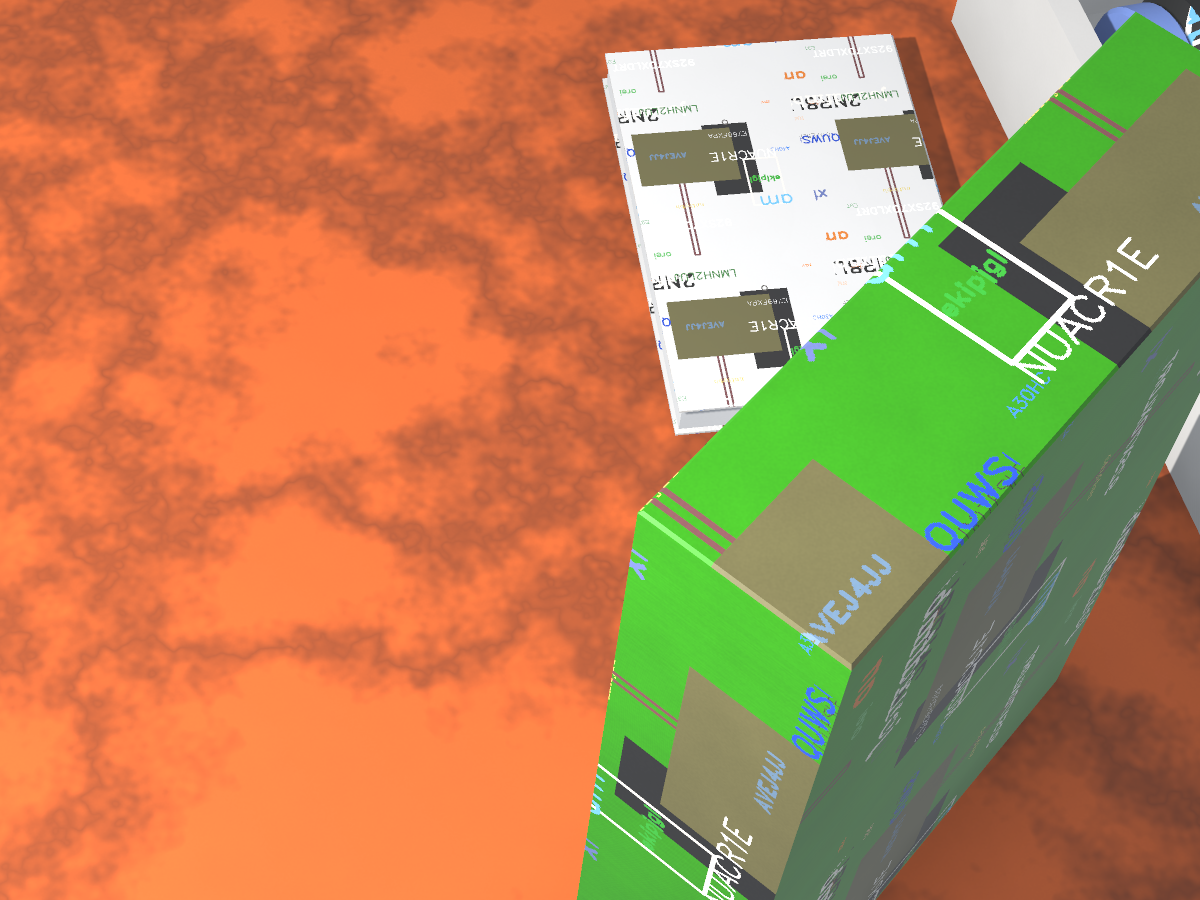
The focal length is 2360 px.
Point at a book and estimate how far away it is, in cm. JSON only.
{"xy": [761, 199], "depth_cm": 89.7}
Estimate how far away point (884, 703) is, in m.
0.54
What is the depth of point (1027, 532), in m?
0.56
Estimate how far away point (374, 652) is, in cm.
79.7
